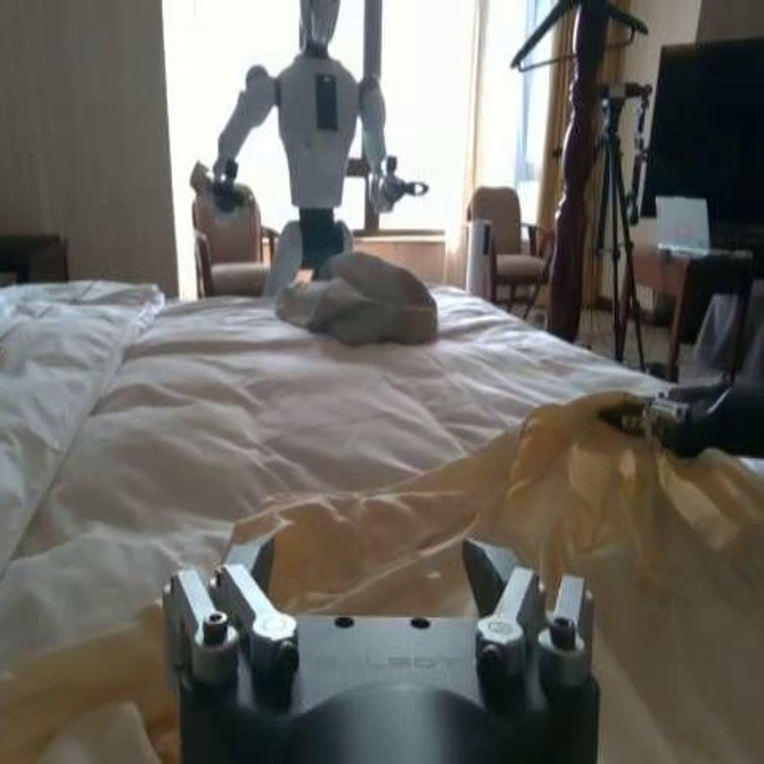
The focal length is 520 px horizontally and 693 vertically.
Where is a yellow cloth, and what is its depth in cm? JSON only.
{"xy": [682, 549], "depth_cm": 44.8}
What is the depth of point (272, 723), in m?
0.123
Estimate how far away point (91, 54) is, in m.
2.995
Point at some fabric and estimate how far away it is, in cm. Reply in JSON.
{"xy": [366, 301], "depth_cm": 125.6}
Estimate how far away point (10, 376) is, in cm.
79.1
